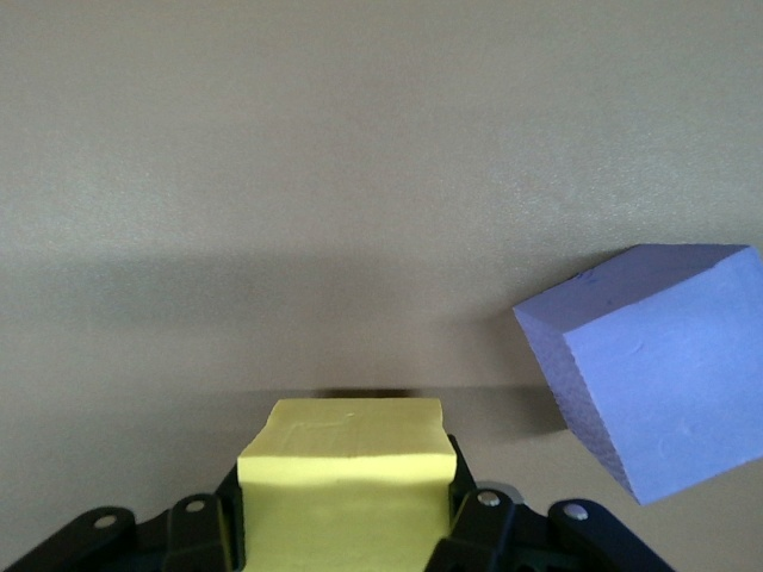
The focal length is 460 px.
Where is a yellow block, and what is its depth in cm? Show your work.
Pixel: (346, 479)
Endpoints: (241, 485), (447, 485)
Span in the image = 447 − 241 = 206 px
Actual span ≈ 5.7 cm
Depth = focal length × actual span / span in the image = 460 × 5.7 / 206 = 12.7 cm
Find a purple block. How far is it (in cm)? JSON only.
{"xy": [647, 342], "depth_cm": 13.4}
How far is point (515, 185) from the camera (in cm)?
18.8
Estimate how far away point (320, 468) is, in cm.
12.5
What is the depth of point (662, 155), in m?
0.18
